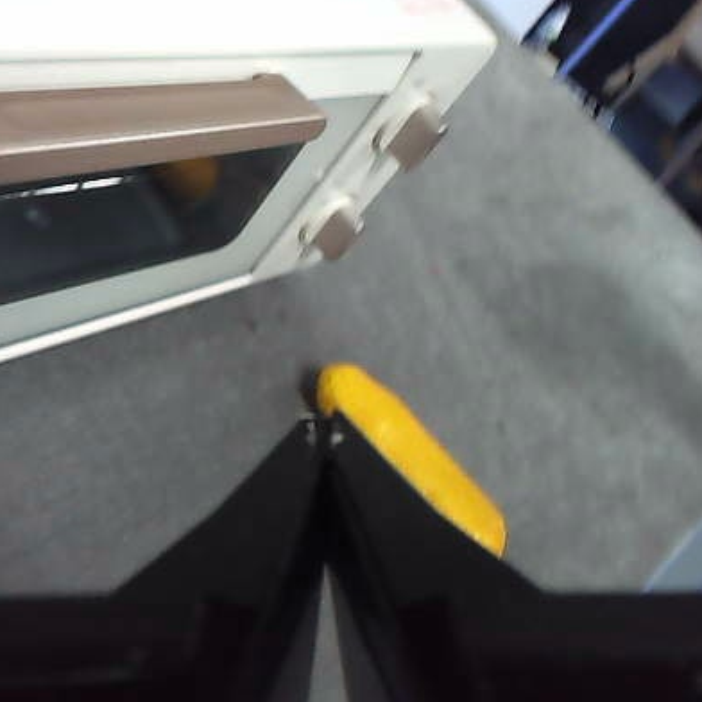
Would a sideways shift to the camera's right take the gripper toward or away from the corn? toward
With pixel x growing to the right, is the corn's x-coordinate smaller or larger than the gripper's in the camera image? larger
